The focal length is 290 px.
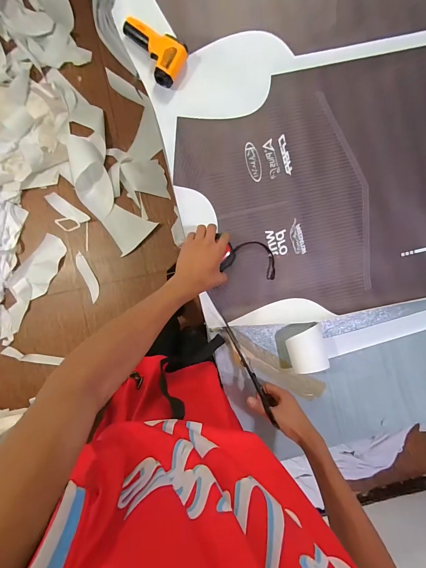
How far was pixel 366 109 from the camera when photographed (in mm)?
643

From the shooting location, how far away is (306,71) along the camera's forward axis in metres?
0.637

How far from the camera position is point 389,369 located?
2.077ft

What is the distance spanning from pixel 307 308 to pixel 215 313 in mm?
190

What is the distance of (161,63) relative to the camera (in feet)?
1.945

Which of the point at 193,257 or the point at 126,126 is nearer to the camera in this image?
the point at 193,257

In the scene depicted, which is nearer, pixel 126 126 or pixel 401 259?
pixel 401 259

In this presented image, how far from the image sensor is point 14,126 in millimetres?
1268

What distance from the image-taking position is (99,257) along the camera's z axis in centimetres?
130.8

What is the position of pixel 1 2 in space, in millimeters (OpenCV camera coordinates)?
(-919, -1225, 1261)

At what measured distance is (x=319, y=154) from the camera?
638mm

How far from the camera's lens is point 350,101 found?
0.648 metres

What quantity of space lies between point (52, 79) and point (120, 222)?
27.66 inches

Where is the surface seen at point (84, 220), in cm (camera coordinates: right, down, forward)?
(-56.7, -28.0, 128.5)

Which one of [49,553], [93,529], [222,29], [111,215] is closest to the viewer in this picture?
[49,553]

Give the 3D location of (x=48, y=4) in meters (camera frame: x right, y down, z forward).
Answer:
(-0.723, -1.234, 1.280)

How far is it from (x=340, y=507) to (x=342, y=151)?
66.3cm

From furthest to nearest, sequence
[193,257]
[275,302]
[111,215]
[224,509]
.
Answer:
[111,215]
[275,302]
[193,257]
[224,509]

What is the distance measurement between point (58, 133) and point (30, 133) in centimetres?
11.8

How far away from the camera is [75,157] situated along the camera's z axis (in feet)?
4.237

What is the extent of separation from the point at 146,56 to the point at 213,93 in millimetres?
158

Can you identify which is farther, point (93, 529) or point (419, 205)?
point (419, 205)

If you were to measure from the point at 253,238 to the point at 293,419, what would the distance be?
362 millimetres
